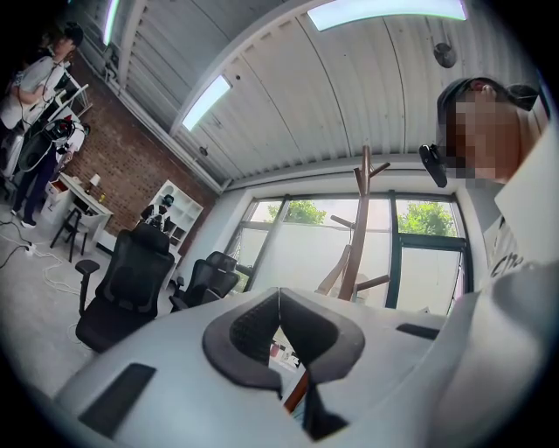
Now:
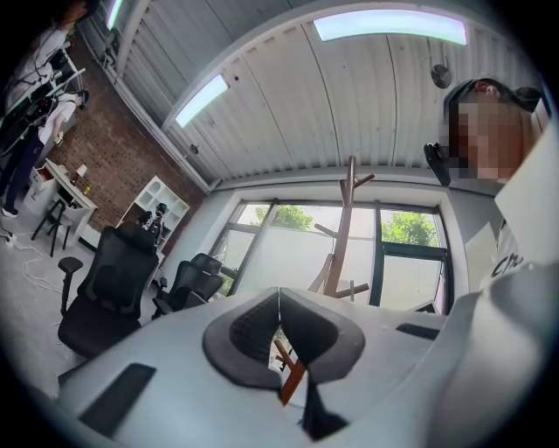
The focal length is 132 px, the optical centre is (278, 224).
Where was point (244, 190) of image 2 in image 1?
[255, 188]
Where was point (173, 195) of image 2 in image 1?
[186, 197]
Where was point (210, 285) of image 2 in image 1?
[225, 283]
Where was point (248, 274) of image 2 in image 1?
[263, 271]
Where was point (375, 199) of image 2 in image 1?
[389, 189]
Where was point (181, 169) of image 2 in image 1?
[192, 171]
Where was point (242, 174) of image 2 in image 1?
[252, 172]
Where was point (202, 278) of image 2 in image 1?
[217, 276]
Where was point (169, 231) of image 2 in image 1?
[185, 232]
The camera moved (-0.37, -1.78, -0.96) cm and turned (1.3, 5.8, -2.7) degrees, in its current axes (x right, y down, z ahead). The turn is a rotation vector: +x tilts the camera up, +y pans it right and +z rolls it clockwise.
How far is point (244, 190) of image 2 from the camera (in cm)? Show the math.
In image 1: (255, 188)
Lens distortion: small
Corrected for the turn = (255, 188) rotated by (-1.3, -5.8, 2.7) degrees = (243, 189)
Parallax in x = 243 − 244 = -1 px, too small to triangulate
Depth ≈ 267.0 cm
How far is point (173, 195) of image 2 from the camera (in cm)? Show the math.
In image 1: (186, 197)
Lens distortion: too large to triangulate
Depth ≈ 236.5 cm
